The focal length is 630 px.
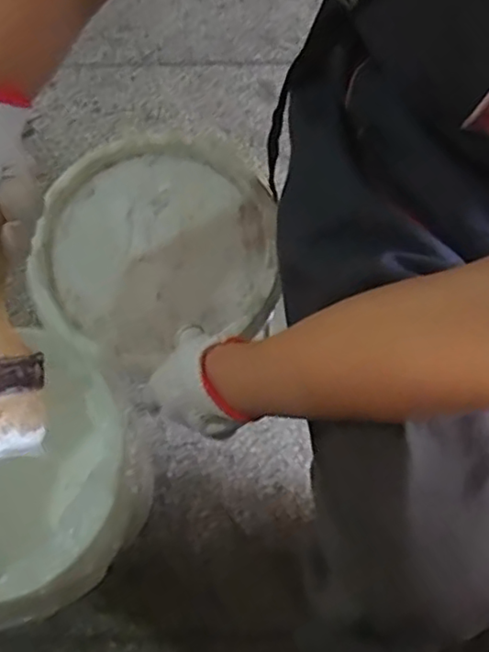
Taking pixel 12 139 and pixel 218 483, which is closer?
pixel 12 139

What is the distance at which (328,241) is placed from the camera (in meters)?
0.427

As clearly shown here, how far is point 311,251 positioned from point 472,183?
10.9cm

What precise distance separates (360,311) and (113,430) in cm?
32.5

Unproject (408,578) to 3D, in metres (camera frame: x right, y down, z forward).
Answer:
(0.088, 0.136, 0.371)

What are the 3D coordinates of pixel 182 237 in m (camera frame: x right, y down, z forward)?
(-0.062, -0.088, 0.599)

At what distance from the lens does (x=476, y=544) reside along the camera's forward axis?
1.237ft

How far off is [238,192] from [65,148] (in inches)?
28.31

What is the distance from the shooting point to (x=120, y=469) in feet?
1.901

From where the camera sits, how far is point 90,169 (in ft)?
2.019

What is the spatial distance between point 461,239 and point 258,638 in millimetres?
766

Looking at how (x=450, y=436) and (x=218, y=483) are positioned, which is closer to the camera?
(x=450, y=436)

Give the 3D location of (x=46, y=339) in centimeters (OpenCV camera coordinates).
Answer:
(-20.8, 1.2, 64.3)

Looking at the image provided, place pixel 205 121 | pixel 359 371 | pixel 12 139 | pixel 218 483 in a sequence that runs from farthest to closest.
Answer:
1. pixel 205 121
2. pixel 218 483
3. pixel 12 139
4. pixel 359 371

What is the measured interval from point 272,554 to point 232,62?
955 millimetres

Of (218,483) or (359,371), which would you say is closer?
(359,371)

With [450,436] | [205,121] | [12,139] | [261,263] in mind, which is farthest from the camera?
[205,121]

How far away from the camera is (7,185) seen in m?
0.446

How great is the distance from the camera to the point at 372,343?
0.347 m

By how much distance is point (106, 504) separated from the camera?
563mm

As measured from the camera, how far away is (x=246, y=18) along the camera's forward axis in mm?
1342

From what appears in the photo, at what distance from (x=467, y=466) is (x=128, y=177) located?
0.418 m

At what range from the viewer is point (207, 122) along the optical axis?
1.255m
